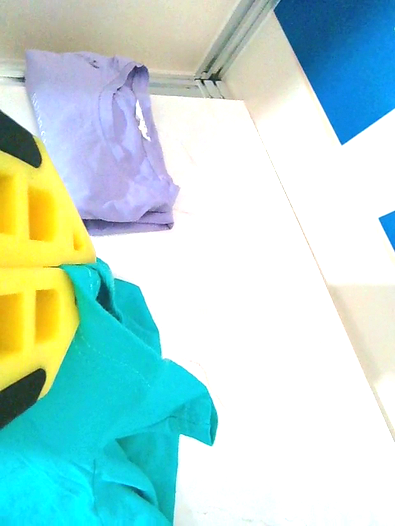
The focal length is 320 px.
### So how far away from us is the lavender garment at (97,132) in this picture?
~38.0 cm

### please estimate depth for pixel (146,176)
~40.9 cm

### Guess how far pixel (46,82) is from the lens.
~38.7 cm

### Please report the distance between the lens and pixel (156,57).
~54.6 cm

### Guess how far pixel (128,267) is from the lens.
~39.6 cm

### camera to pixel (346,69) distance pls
~45.6 cm

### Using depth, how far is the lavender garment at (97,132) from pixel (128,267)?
~16.4 cm

